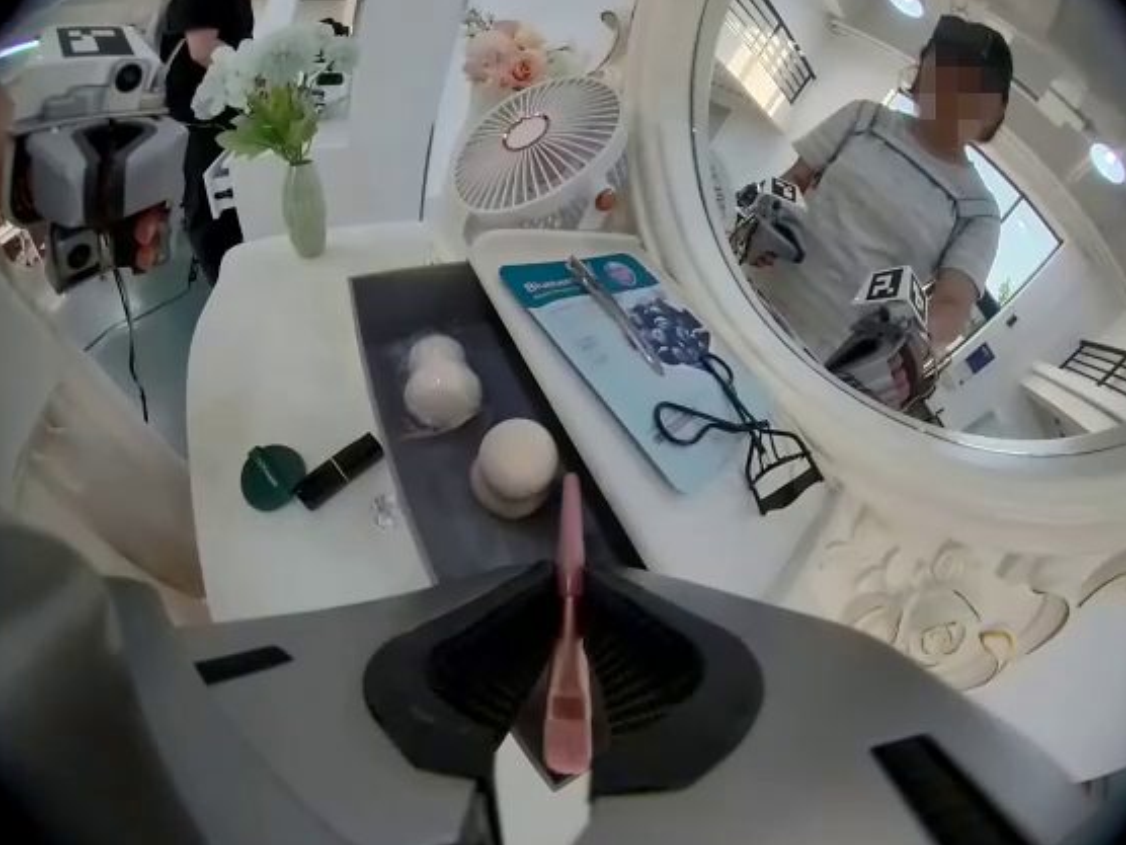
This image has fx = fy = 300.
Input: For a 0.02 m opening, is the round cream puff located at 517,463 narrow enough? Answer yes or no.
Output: no
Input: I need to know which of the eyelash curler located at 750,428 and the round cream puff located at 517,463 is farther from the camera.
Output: The eyelash curler sits farther back.
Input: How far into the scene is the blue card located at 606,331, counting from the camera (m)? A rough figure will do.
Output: Approximately 0.15 m.
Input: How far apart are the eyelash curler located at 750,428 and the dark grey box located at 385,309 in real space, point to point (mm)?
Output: Approximately 212 mm.
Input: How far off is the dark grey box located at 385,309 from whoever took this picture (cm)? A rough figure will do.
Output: 16 cm or so.
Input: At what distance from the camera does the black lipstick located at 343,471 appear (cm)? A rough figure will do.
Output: Estimated at 20 cm.
